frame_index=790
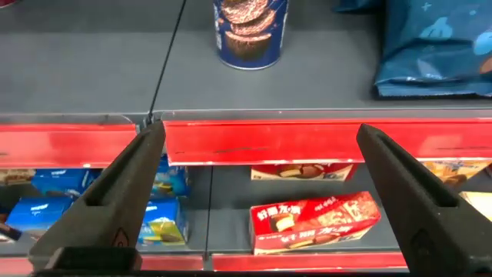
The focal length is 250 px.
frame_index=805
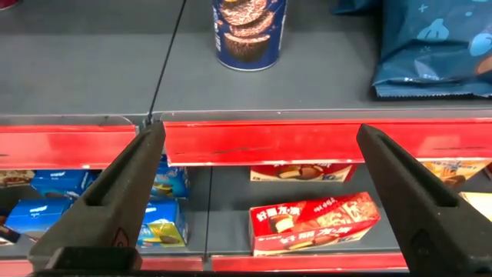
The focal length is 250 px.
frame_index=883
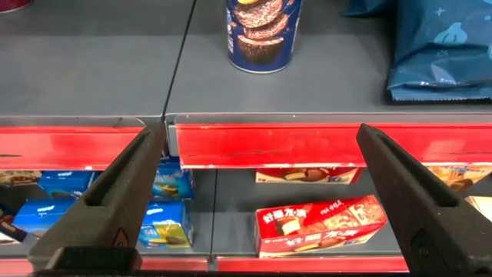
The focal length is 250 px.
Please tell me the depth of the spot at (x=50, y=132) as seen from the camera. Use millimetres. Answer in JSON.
{"value_mm": 209}

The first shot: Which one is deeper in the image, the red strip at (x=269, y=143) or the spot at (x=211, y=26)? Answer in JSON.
{"value": "spot at (x=211, y=26)"}

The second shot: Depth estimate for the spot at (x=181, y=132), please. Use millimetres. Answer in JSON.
{"value_mm": 207}

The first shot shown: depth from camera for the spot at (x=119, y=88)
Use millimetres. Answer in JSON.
{"value_mm": 222}

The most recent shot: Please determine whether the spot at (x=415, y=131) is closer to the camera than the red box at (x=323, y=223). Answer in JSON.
{"value": true}

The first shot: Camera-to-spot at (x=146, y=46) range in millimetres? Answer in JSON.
{"value_mm": 255}

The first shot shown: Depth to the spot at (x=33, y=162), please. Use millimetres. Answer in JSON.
{"value_mm": 222}

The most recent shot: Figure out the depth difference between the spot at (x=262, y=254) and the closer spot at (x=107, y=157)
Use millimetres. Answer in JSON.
{"value_mm": 281}

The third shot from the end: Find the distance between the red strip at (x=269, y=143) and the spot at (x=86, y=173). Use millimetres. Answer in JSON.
{"value_mm": 475}

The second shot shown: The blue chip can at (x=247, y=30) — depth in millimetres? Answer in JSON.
{"value_mm": 217}

